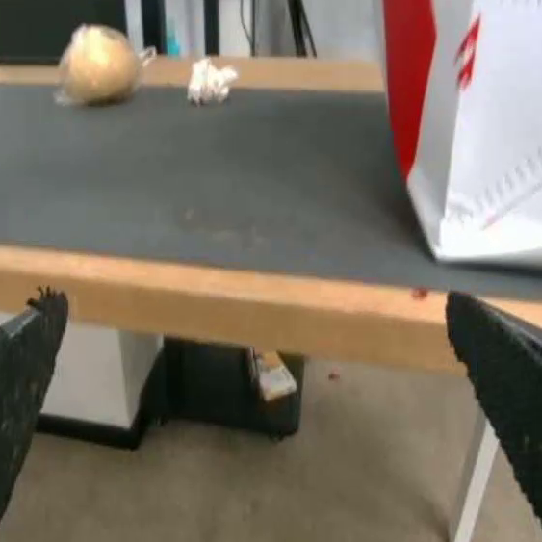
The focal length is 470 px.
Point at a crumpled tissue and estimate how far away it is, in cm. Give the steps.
Location: (212, 81)
Opposite edges: (190, 76), (229, 92)
Size in the image = √((229 - 190)² + (92 - 76)²) = 42 px
Real size ≈ 4.8 cm
Depth = focal length · real size / size in the image = 470 · 4.8 / 42 = 53.7 cm
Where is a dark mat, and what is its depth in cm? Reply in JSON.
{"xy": [147, 184], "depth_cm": 35.5}
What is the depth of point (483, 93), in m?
0.214
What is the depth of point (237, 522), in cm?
114.1
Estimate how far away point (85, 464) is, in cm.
127.1
